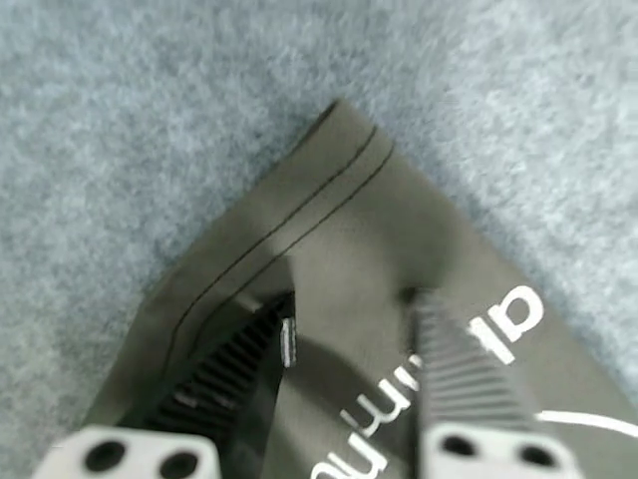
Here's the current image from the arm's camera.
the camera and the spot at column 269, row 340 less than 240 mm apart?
yes
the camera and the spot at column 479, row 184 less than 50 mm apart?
no
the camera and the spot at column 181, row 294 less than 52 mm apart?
no
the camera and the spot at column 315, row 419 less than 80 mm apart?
no
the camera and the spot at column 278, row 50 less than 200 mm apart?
yes
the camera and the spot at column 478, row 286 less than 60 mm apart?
no
